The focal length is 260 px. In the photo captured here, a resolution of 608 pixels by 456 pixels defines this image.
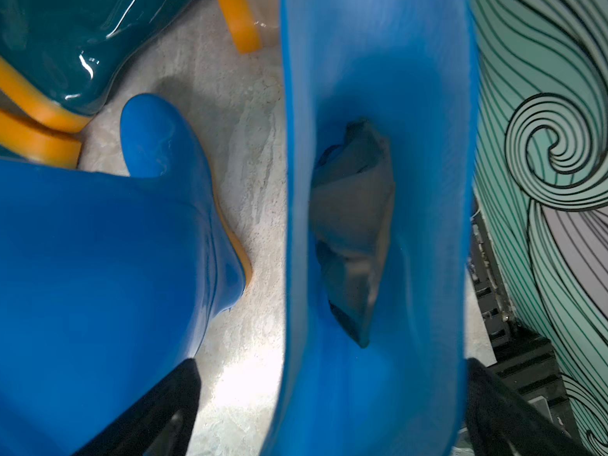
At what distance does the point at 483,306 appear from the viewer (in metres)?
0.349

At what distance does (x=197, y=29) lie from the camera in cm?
34.7

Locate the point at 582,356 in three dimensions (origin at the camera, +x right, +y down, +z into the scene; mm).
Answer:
(335, 145, 288)

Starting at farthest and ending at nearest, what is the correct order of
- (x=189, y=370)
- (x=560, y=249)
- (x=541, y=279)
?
1. (x=541, y=279)
2. (x=560, y=249)
3. (x=189, y=370)

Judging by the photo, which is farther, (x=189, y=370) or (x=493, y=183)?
(x=493, y=183)

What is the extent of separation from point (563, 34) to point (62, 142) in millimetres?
508

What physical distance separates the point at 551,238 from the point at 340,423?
0.329 m

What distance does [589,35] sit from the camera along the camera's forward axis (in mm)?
191

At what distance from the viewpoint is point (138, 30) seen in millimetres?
284

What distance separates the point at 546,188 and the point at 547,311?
0.159 meters

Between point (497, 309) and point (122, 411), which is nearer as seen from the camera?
point (122, 411)

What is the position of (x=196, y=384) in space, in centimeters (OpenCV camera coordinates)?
(-3.9, 5.4, 10.1)

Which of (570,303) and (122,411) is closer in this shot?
(122,411)

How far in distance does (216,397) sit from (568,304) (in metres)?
0.447

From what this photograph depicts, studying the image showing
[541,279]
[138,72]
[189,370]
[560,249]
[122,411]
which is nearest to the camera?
[189,370]

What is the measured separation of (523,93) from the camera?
10.29 inches

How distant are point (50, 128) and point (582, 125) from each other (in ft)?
1.781

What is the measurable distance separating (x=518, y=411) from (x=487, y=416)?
1.4 centimetres

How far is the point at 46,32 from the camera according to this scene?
28.2cm

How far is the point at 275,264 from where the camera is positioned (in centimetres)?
34.8

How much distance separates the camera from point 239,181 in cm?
34.8

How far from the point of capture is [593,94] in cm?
20.0

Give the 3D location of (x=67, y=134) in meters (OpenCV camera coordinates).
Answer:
(-0.277, -0.103, 0.331)
